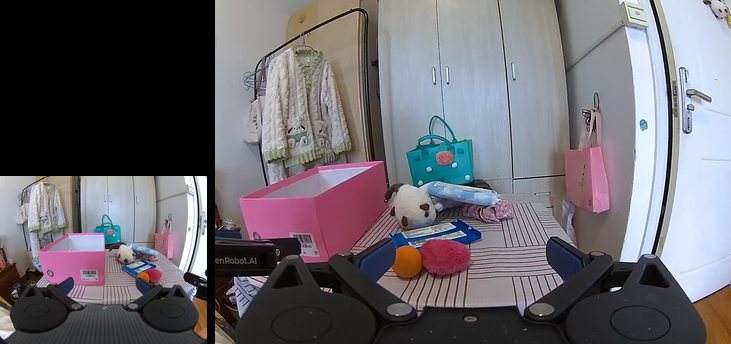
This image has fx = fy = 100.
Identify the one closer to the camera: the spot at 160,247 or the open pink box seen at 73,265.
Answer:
The open pink box seen at 73,265.
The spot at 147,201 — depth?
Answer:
1.104 metres.
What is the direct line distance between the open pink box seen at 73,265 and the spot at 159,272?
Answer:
0.277 metres.
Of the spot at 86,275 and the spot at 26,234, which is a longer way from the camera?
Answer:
The spot at 26,234.
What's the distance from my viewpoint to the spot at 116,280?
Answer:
0.308 metres.
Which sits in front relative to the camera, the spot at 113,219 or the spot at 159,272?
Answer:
The spot at 159,272.
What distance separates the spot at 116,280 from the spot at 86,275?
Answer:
0.102 metres.
